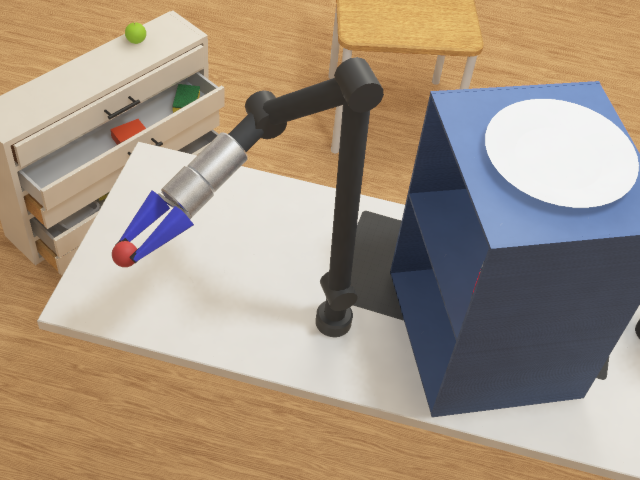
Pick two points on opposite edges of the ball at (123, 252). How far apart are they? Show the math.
Physical size ≈ 3.7 cm
Endpoints: (121, 266), (125, 241)
Apparent size = √((125 - 121)² + (266 - 241)²) = 25 px
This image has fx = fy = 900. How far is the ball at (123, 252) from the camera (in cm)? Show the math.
Distance = focal length · physical size / apparent size = 900 · 3.7 / 25 = 133.2 cm
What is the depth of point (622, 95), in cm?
332.3
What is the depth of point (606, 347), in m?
1.515
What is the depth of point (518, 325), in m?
1.408
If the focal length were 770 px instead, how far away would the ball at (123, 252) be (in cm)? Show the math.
Distance = focal length · physical size / apparent size = 770 · 3.7 / 25 = 114.0 cm
